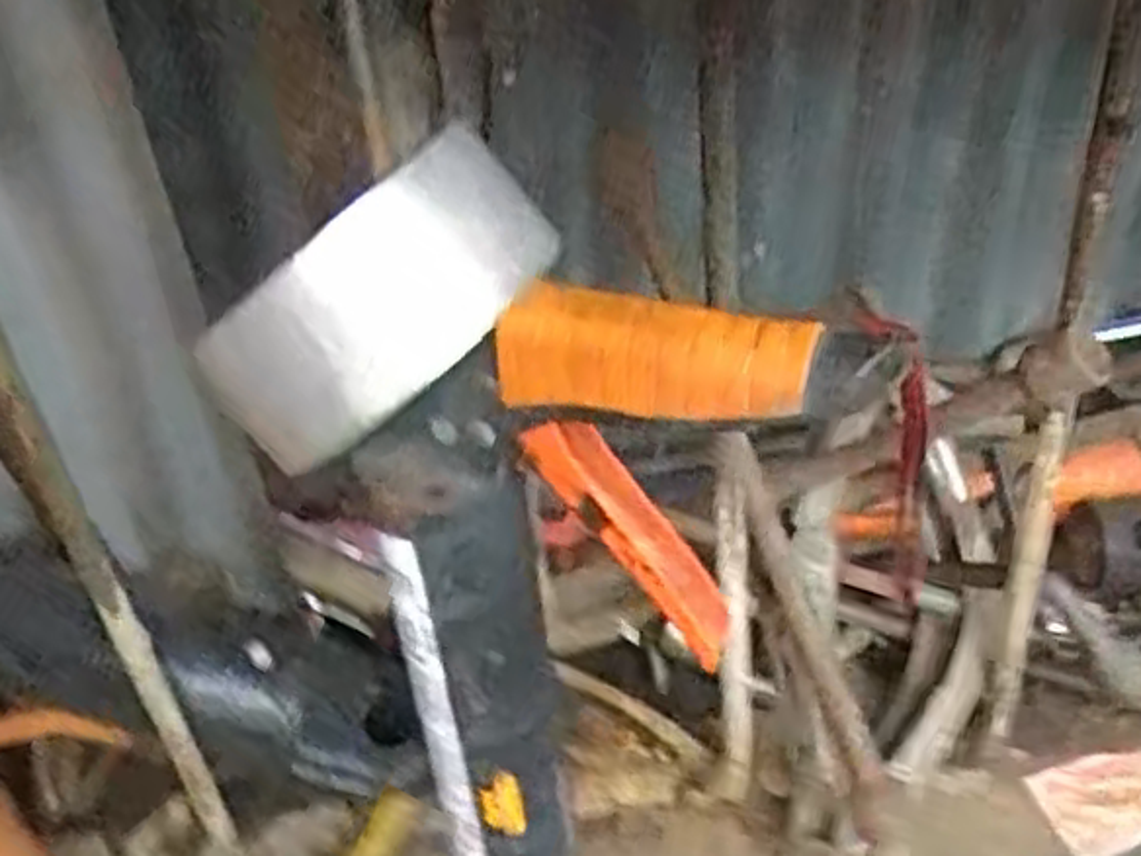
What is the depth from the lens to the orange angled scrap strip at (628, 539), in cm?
36.4
